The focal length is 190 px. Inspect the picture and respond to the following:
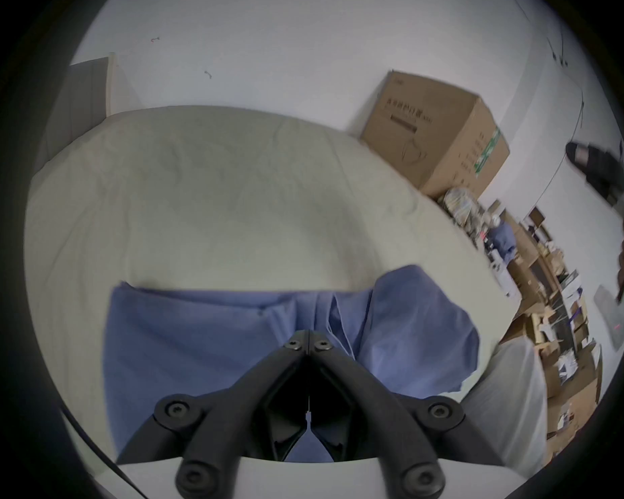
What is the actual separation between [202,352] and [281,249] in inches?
5.83

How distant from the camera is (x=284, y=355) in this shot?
0.257 ft

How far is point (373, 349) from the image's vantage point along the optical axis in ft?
0.536

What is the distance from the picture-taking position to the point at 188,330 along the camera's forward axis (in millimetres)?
134

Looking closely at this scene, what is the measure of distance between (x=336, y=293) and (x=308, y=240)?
0.277ft

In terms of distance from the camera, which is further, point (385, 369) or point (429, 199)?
point (429, 199)

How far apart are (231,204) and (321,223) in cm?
14.0

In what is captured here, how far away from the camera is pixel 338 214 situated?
335 millimetres

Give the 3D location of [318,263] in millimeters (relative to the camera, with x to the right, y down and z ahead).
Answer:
(8, 18, 242)

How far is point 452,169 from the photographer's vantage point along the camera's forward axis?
2.022ft

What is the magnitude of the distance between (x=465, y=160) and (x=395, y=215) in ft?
1.861

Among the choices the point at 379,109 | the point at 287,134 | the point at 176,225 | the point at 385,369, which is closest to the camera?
the point at 385,369

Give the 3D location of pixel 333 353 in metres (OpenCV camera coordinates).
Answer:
(0.010, 0.049, 0.080)

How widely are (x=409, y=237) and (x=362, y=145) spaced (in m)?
0.731

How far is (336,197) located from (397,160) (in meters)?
0.641

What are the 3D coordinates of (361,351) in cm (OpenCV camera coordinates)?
(4.8, 10.0, 16.7)

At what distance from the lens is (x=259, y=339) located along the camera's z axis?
15.5 cm

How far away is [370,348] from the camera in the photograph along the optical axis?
16.5 cm

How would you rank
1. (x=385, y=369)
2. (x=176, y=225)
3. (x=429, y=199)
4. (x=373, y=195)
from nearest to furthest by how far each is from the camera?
(x=385, y=369), (x=176, y=225), (x=373, y=195), (x=429, y=199)

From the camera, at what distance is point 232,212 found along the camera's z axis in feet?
0.813

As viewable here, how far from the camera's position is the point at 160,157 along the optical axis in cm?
27.8

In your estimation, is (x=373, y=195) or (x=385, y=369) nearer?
(x=385, y=369)

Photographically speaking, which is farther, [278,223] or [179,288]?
[278,223]
